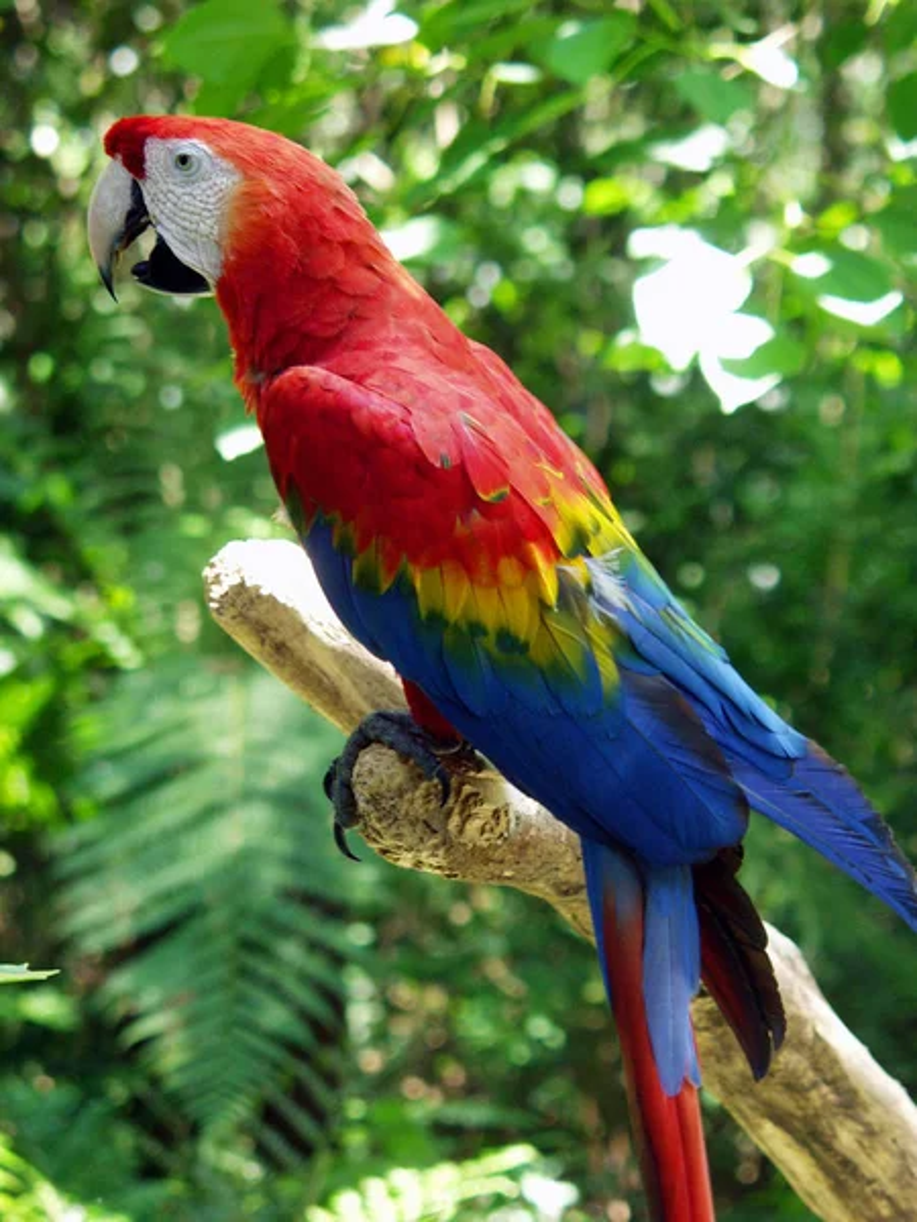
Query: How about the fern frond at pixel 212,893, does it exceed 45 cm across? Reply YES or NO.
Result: NO
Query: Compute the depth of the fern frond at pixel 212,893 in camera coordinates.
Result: 192 cm
